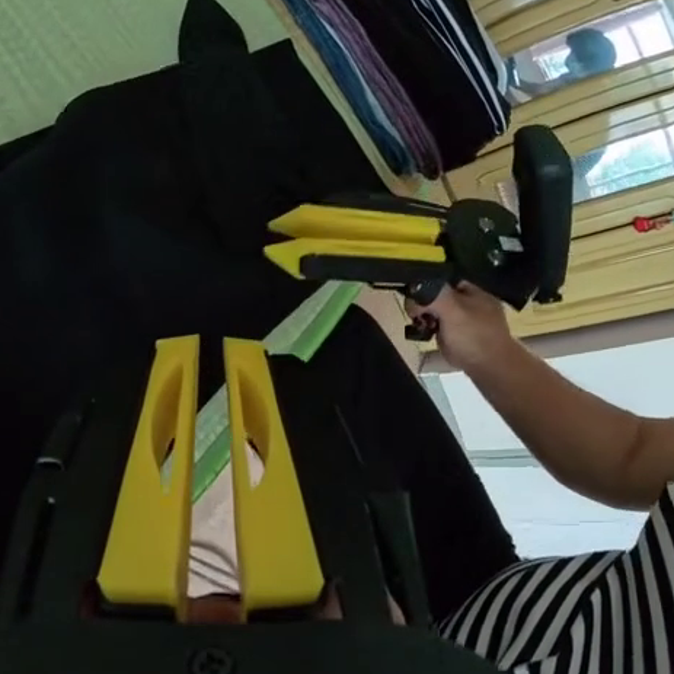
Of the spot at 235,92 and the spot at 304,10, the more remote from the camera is the spot at 304,10.
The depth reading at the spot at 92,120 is 10 inches.
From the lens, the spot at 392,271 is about 11 inches away.
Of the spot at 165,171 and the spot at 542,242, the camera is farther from the spot at 165,171.
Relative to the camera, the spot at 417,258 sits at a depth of 11 inches.
